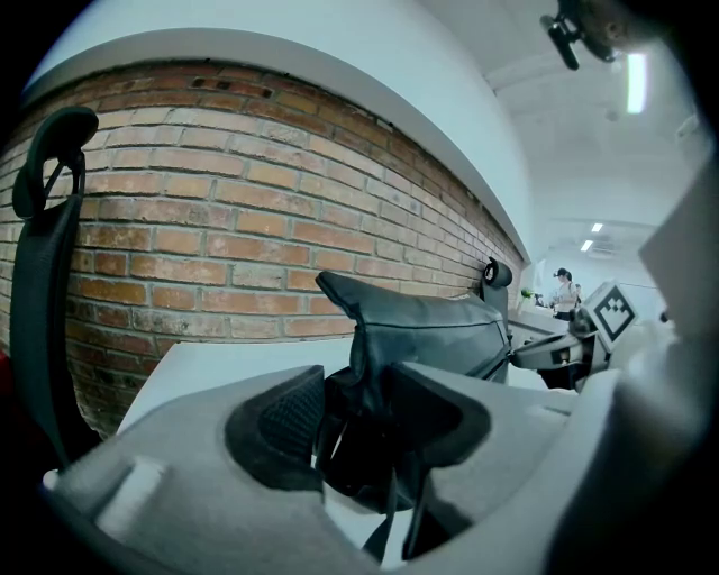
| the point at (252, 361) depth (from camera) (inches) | 12 |
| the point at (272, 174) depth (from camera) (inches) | 13 |
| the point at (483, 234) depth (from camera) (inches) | 35 |
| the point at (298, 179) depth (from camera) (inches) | 14 |
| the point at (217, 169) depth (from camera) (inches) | 10 |
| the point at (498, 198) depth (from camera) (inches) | 26 |
